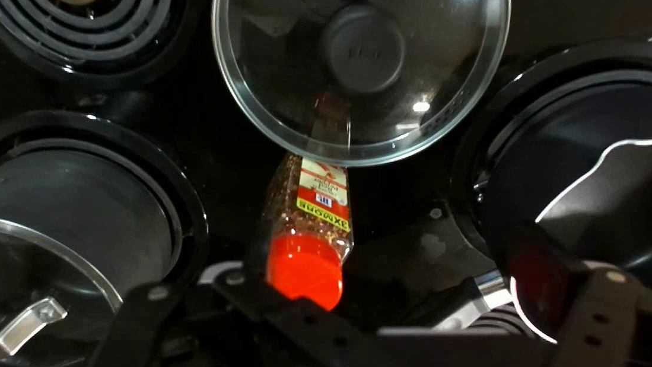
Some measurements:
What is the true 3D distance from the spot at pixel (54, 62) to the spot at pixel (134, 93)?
About 6.4 cm
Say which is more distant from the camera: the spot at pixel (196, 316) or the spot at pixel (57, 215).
The spot at pixel (57, 215)
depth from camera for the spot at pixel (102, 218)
About 32.6 cm
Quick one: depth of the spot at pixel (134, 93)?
About 36.8 cm
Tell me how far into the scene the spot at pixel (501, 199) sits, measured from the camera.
About 37.7 cm
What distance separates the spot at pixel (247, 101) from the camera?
About 34.3 cm
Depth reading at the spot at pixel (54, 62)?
About 34.8 cm
